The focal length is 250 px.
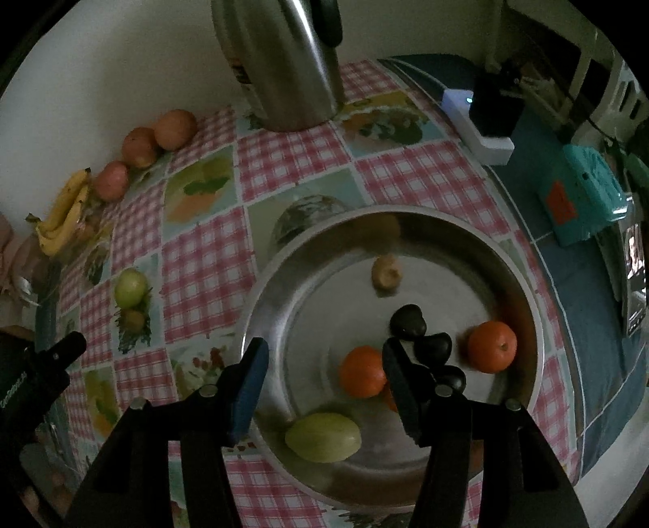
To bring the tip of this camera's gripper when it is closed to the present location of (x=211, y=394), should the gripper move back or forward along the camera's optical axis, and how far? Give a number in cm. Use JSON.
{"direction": "back", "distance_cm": 5.5}

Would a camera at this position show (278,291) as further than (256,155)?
No

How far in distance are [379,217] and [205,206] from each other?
201 millimetres

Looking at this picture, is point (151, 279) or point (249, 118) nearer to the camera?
point (151, 279)

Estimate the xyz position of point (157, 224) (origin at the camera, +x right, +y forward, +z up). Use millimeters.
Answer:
(-219, 271, 71)

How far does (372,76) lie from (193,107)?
302 mm

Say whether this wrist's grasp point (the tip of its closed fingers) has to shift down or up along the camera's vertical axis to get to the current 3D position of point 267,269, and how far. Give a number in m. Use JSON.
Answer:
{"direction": "up", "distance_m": 0.043}

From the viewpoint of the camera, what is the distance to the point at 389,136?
0.785 ft

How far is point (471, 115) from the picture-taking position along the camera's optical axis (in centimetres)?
19.3

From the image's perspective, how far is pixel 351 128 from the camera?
0.25m

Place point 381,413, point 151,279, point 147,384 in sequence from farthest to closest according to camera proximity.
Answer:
1. point 151,279
2. point 147,384
3. point 381,413

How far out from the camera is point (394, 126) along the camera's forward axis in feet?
0.80

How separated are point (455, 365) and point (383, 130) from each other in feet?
0.83

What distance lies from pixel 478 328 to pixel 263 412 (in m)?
0.17

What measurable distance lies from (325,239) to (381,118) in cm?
18.8

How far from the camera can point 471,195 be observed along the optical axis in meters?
0.20

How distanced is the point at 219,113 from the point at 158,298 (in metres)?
0.32

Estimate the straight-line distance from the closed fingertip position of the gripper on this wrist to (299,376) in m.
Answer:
0.07

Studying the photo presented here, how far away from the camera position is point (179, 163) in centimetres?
30.1

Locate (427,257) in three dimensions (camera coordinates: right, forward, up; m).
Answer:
(0.085, 0.190, 0.017)

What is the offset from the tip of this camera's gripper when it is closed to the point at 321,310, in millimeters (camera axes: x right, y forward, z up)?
(-3, 70, 11)

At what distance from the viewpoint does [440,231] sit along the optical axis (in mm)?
175

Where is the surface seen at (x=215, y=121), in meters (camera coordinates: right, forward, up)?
(-0.176, 0.321, 0.257)

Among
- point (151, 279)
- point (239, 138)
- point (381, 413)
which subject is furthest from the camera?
point (239, 138)

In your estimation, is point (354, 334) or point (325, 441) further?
point (354, 334)

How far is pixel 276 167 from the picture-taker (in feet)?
0.83

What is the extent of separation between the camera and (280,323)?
0.20 meters
